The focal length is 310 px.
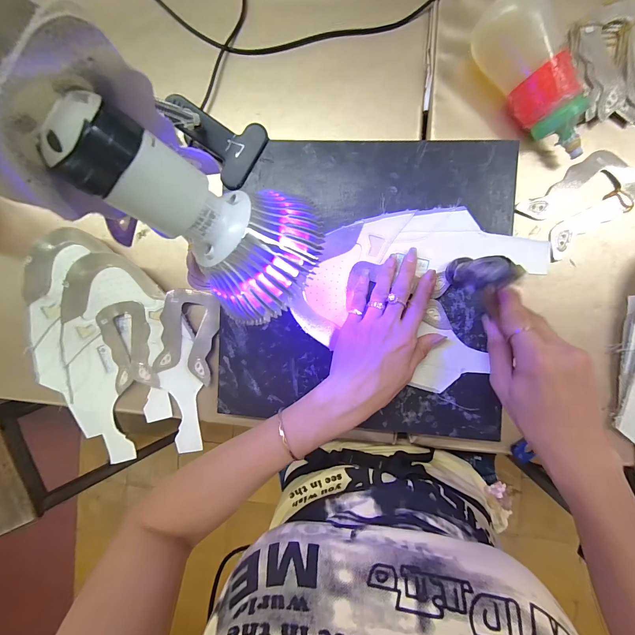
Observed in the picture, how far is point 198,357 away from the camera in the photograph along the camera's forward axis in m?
0.374

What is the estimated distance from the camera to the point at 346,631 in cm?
16.5

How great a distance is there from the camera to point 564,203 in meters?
0.325

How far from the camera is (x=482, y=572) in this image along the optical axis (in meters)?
0.188

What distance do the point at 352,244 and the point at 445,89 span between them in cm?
20.2

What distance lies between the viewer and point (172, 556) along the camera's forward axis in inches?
10.39

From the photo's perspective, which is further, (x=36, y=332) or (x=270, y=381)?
(x=36, y=332)

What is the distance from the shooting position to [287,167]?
33.9 cm

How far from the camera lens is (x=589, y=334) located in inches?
13.04

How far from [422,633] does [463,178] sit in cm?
35.7

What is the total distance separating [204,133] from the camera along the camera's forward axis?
33.4cm

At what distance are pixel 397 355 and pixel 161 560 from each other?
26.3cm

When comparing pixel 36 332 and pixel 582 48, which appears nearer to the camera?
pixel 582 48

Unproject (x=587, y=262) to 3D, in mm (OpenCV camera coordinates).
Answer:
(284, -58, 328)

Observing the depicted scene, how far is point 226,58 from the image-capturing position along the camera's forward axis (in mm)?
366

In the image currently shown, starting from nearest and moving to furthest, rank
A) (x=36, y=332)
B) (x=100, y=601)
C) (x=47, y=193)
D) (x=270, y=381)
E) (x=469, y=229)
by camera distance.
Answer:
(x=47, y=193) < (x=100, y=601) < (x=469, y=229) < (x=270, y=381) < (x=36, y=332)

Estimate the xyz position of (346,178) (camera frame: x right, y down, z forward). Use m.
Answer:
(0.031, -0.149, 0.334)

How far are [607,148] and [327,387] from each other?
0.381 meters

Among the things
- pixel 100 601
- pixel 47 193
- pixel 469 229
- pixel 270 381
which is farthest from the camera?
pixel 270 381

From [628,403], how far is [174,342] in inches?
19.61

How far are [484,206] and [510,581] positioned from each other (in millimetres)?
304

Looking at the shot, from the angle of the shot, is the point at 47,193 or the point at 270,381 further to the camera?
the point at 270,381

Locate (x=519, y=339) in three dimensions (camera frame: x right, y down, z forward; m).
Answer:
(0.160, 0.018, 0.247)
